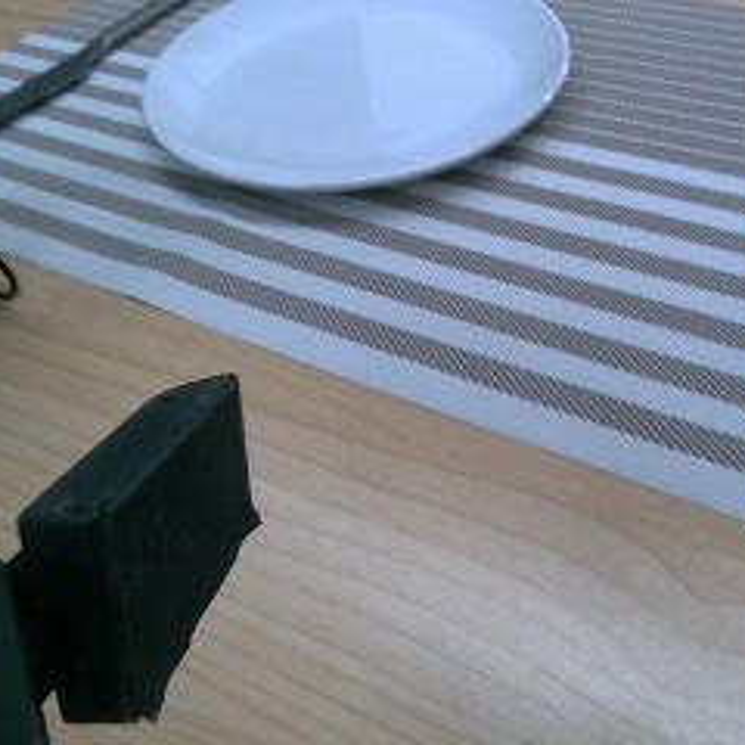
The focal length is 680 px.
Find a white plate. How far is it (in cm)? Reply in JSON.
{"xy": [358, 82], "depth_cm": 33.0}
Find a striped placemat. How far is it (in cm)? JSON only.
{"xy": [603, 296], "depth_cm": 23.7}
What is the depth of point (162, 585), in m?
0.072
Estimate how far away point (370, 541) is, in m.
0.188
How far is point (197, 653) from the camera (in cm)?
17.2
